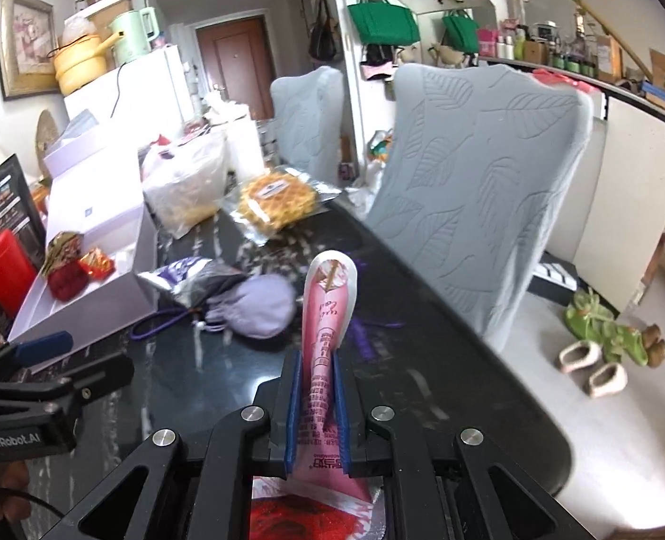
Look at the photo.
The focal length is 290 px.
the black marble table @ <418, 373>–the point at <252, 53> distance (inches): 167
lens-to-point at <252, 53> distance (inches): 119
estimated 3D distance, the pink cone-shaped snack pouch @ <327, 316> to the point at <261, 201> (inches): 10
